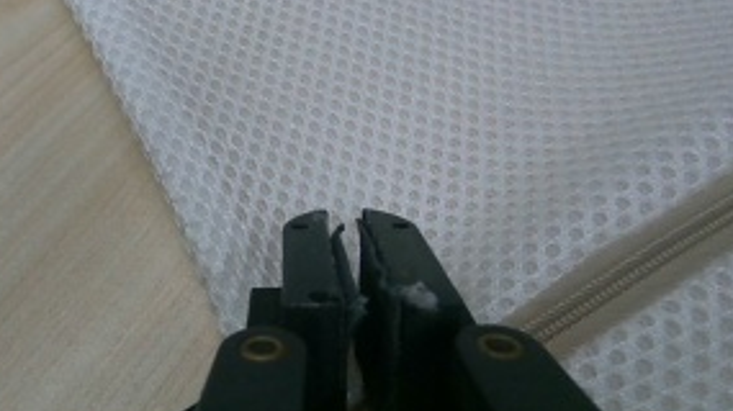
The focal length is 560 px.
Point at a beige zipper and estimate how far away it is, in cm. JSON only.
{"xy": [682, 245], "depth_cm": 9.8}
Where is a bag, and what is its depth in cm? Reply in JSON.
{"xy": [528, 75], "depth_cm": 13.3}
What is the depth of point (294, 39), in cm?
13.2
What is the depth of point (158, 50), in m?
0.12
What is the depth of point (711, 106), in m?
0.12
